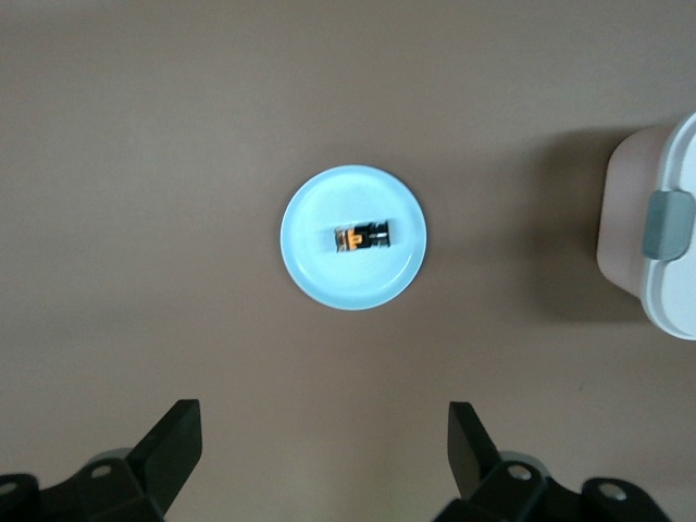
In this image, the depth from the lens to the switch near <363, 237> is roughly 51.2cm.
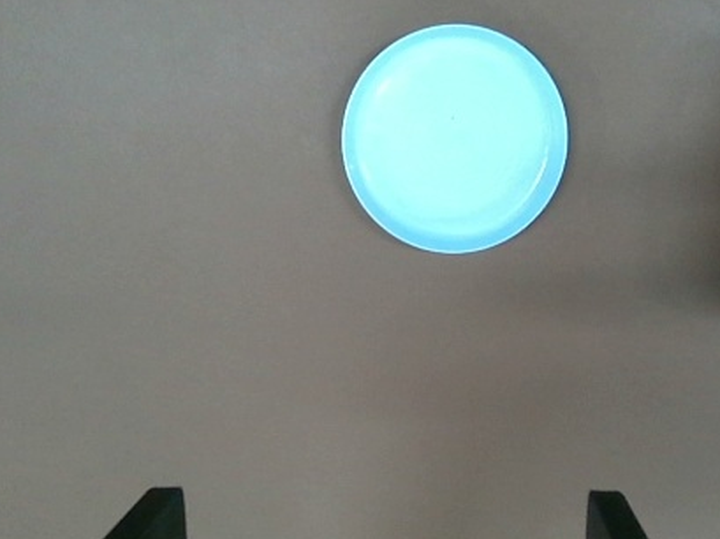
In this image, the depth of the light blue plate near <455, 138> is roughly 56.2cm.
